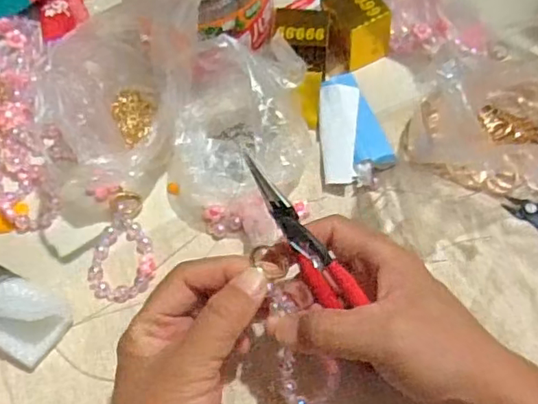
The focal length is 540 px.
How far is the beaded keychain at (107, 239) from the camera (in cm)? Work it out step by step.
Edge pixels: (137, 196), (113, 302)
Physical span ≈ 7.4 cm
Span in pixels = sqrt((137 - 113)^2 + (302 - 196)^2) = 109 px
Distance from the camera = focal length * physical span / span in pixels = 540 * 7.4 / 109 = 36.7 cm
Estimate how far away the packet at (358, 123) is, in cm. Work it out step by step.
Edge pixels: (350, 73), (350, 184)
Physical span ≈ 8.2 cm
Span in pixels = 184 - 73 = 111 px
Distance from the camera = focal length * physical span / span in pixels = 540 * 8.2 / 111 = 39.9 cm
